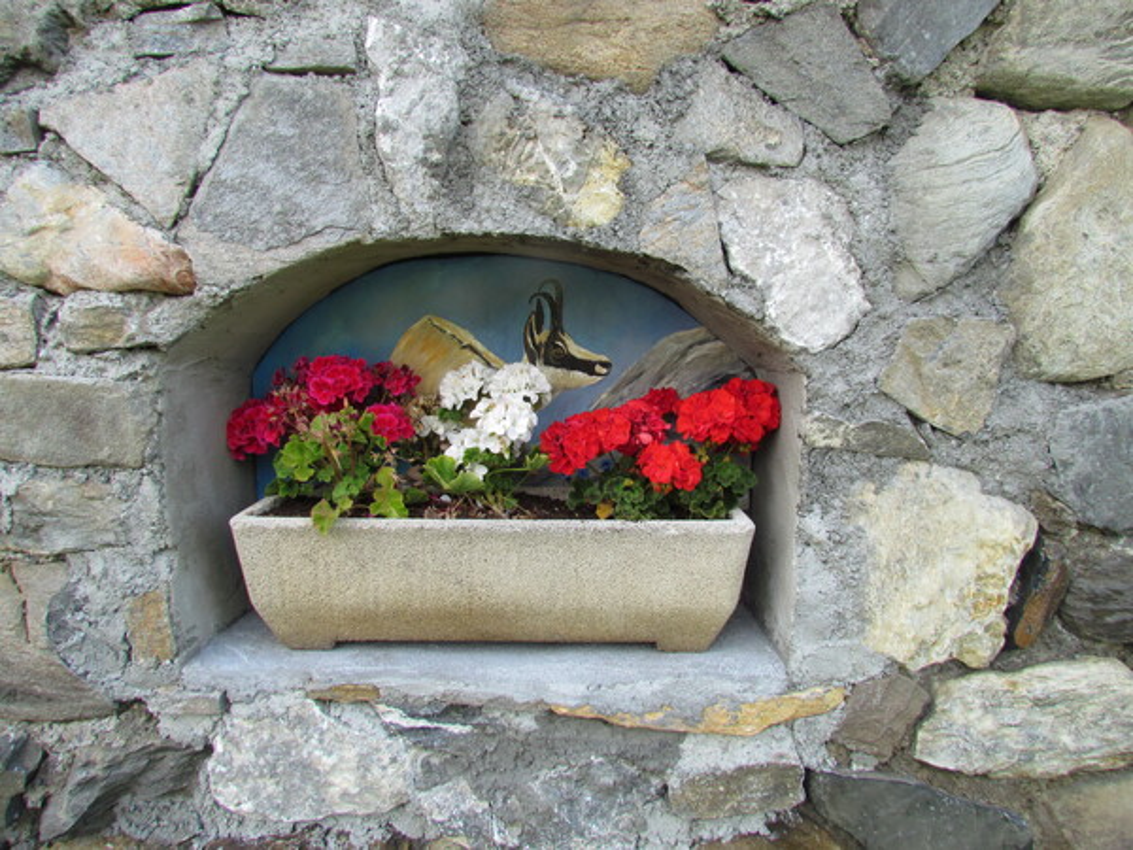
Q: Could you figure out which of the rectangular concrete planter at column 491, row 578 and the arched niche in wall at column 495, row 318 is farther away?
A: The arched niche in wall.
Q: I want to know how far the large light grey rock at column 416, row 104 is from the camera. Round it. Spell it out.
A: Eighty-nine centimetres.
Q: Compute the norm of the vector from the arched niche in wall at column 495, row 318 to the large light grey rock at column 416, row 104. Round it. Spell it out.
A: Thirty-eight centimetres.
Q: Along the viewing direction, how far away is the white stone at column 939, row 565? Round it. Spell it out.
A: Ninety-five centimetres.
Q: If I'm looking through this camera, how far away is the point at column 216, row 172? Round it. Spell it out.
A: Ninety-one centimetres.
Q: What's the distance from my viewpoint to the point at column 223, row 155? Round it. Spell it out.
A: Ninety centimetres.
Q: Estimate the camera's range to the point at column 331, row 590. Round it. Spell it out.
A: Ninety-nine centimetres.
